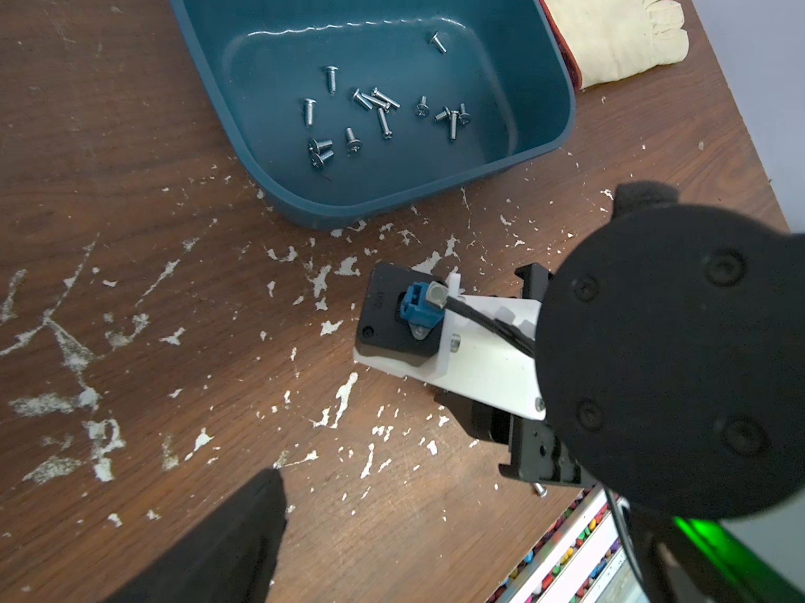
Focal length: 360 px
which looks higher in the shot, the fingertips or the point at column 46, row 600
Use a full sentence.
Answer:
The fingertips are higher in the shot.
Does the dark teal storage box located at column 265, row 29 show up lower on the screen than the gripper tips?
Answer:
No.
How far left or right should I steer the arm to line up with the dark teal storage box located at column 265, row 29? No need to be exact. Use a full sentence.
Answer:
With respect to the gripper tips, the lateral displacement of the dark teal storage box located at column 265, row 29 is 13 cm to the left.
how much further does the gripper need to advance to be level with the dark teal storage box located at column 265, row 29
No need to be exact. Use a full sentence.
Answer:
Ignoring sideways offset, the dark teal storage box located at column 265, row 29 is ahead of the fingertips along the approach axis by 23 cm.
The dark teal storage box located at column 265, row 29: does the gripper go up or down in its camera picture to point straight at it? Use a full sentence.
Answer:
In the wrist camera frame, the gripper points at the dark teal storage box located at column 265, row 29 by going up.
